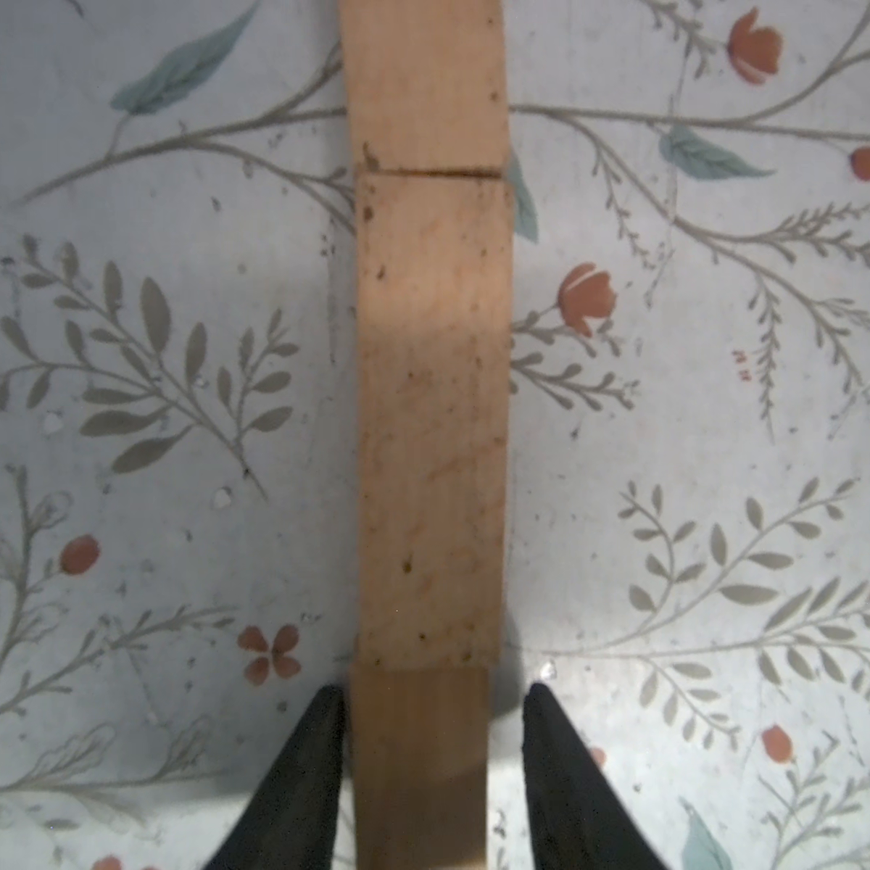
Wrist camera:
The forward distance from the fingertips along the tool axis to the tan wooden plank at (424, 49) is 1in.
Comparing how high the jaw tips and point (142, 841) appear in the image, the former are higher.
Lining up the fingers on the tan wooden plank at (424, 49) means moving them 0in left and 4in up.
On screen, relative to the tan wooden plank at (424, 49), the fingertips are lower.
